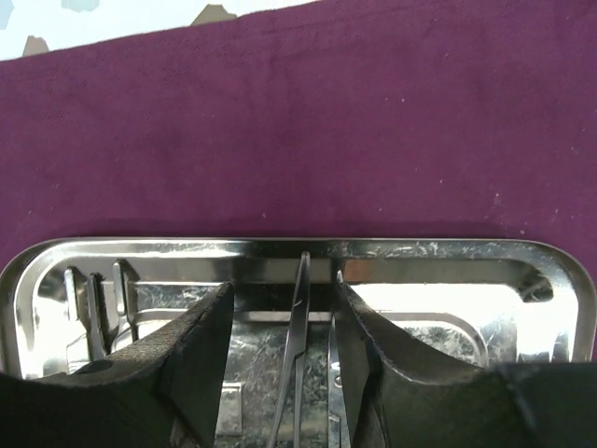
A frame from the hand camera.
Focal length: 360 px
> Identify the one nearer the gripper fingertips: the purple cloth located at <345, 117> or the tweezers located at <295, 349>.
The tweezers.
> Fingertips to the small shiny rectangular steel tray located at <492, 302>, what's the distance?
8.9 centimetres.
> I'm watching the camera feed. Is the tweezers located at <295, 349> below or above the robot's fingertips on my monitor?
Below.
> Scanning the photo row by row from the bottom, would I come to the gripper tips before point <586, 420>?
No.
